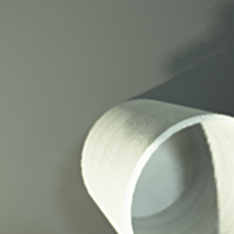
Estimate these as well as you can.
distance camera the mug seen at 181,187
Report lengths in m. 0.304 m
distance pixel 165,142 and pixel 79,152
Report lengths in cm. 6.1 cm
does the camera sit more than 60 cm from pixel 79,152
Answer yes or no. No
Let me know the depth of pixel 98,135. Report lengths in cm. 26.4 cm
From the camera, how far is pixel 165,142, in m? 0.296 m
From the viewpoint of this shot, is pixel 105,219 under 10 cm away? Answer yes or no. No
